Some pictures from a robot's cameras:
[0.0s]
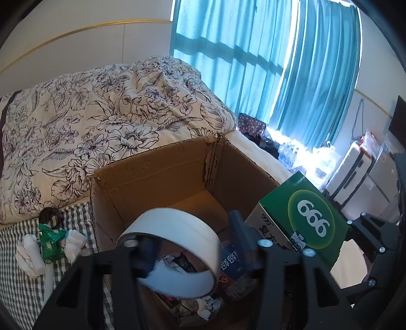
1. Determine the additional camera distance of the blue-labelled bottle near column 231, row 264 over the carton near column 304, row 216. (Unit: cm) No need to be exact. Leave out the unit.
8
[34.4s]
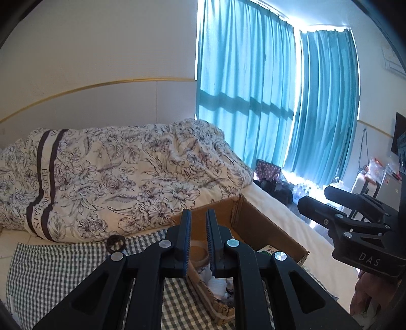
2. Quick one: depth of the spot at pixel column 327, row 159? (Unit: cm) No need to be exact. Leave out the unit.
153
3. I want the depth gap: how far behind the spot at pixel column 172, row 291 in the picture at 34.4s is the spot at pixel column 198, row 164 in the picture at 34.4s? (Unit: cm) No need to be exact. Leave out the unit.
33
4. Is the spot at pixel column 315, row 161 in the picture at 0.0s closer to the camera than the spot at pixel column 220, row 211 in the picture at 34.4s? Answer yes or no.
no
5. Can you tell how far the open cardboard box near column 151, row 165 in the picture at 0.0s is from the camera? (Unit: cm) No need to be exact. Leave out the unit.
23
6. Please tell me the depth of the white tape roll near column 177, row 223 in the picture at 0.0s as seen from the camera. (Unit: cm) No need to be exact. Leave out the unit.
9
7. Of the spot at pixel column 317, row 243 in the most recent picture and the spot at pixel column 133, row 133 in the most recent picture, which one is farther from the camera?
spot at pixel column 133, row 133 in the most recent picture
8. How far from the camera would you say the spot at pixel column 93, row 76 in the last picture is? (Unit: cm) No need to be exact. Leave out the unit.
81
